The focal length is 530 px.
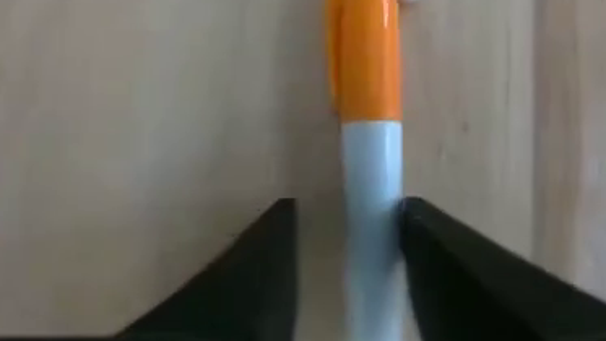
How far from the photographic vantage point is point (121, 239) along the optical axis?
0.111m

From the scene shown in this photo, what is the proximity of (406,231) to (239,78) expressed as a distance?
0.156 feet

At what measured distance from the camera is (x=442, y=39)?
0.386ft

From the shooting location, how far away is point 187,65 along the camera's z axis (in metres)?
0.113

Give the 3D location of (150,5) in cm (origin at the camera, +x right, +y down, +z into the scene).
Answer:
(-3.3, -3.6, 11.2)

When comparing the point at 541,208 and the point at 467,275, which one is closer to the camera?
the point at 467,275

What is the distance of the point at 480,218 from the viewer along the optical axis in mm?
118

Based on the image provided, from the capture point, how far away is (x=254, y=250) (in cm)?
8.0

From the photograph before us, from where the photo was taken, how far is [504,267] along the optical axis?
0.076 metres

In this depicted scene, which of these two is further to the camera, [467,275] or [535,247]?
[535,247]

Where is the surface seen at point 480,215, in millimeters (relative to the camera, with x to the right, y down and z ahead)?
(39, 10, 118)

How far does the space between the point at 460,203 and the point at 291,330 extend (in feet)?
0.163

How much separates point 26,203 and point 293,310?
60 mm

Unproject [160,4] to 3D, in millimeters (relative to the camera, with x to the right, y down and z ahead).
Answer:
(-31, -36, 112)

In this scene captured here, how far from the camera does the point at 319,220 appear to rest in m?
0.115

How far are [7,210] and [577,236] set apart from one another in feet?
0.406

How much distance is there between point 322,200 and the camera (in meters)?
0.115

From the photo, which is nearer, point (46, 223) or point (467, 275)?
point (467, 275)

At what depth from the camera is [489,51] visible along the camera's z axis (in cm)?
11.9

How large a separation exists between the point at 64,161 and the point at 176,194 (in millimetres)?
24

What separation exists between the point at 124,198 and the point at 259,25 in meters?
0.047
